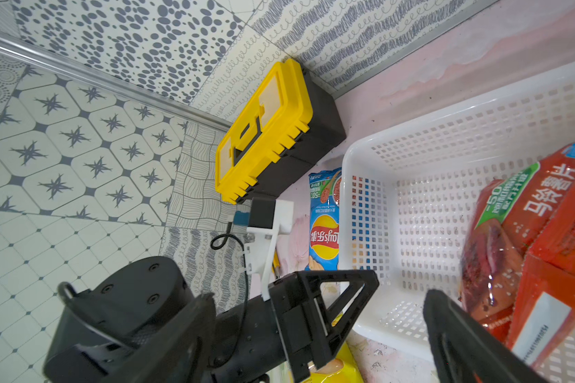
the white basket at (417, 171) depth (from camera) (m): 0.402
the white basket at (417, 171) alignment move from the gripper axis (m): 0.172 to the right, 0.089 down
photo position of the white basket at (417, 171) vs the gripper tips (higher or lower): higher
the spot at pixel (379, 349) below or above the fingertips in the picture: below
